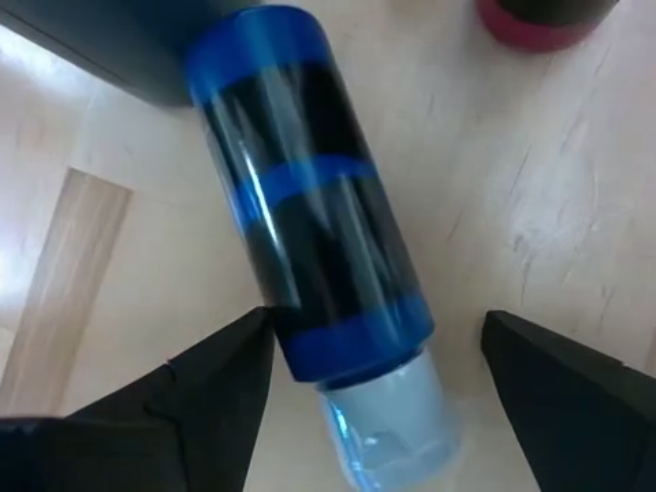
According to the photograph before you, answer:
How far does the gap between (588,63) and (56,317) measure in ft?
0.523

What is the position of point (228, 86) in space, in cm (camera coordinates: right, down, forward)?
(-2.0, -3.2, 9.0)

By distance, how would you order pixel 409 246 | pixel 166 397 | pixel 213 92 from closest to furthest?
pixel 166 397
pixel 213 92
pixel 409 246

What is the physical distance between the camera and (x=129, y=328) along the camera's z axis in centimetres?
12.7

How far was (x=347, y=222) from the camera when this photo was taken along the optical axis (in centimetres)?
8.9

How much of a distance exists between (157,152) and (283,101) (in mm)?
53

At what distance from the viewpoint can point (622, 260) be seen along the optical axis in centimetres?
10.3

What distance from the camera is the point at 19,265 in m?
0.134

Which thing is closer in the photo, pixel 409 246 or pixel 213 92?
pixel 213 92

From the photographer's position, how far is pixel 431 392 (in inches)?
3.86

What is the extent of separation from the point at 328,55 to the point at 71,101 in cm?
8.2

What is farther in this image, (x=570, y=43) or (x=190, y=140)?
(x=190, y=140)

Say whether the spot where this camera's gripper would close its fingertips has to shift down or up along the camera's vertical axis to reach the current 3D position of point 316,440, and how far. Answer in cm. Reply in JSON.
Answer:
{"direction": "down", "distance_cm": 3.2}

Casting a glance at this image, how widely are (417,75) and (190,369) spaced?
0.087 meters

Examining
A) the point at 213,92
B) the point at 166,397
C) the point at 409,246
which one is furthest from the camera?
the point at 409,246

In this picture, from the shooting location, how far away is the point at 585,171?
10.5 cm

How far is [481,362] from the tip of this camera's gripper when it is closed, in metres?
0.027

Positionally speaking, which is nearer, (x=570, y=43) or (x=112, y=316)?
(x=570, y=43)

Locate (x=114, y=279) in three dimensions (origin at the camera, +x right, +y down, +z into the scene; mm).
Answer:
(-61, 10, 128)

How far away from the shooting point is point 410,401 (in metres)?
0.095

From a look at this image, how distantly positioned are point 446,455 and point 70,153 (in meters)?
0.131

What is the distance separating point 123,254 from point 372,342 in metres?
0.079

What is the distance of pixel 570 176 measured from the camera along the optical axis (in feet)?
0.346

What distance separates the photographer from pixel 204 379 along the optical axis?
0.069 metres

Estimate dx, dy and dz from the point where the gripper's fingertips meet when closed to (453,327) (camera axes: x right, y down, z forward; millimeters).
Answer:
(18, 0, 2)

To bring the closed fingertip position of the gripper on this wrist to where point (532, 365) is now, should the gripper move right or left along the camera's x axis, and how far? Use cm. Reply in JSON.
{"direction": "right", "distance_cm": 2.6}

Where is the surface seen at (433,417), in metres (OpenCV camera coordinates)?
(0.024, 0.038, 0.098)
